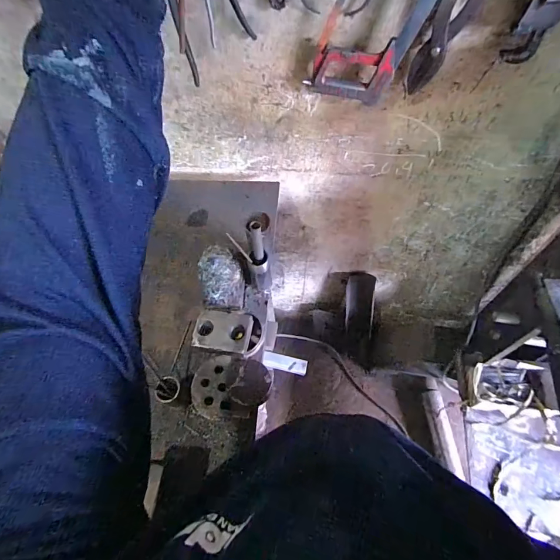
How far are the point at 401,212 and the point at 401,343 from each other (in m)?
0.67

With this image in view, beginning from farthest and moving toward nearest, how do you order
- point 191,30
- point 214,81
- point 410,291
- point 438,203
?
1. point 410,291
2. point 438,203
3. point 214,81
4. point 191,30

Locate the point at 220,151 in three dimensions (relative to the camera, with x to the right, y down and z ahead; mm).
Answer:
(-145, -313, 866)

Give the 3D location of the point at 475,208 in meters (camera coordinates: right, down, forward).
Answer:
(0.520, -0.191, 0.950)

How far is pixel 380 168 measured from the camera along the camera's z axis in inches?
34.03

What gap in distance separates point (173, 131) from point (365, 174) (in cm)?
47.3

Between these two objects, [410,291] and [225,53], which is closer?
[225,53]

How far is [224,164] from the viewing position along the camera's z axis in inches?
35.27

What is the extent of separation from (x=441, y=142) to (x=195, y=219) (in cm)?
57.8

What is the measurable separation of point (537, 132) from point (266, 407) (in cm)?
123.2

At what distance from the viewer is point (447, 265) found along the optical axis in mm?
1169

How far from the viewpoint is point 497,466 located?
3.242 ft

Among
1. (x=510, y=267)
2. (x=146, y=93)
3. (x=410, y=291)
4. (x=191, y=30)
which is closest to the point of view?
(x=146, y=93)

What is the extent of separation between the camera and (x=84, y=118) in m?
0.22

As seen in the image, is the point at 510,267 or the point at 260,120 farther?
the point at 510,267

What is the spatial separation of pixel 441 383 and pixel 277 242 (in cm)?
84.0

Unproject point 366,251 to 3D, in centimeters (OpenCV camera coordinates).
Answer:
(28.0, -9.2, 115.3)

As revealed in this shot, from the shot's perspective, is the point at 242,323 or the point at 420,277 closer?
the point at 242,323

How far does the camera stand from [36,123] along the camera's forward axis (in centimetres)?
21.0

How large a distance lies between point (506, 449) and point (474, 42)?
39.91 inches

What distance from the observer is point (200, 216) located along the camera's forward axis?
831 mm

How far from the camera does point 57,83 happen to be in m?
0.21

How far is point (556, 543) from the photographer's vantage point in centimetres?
89.5
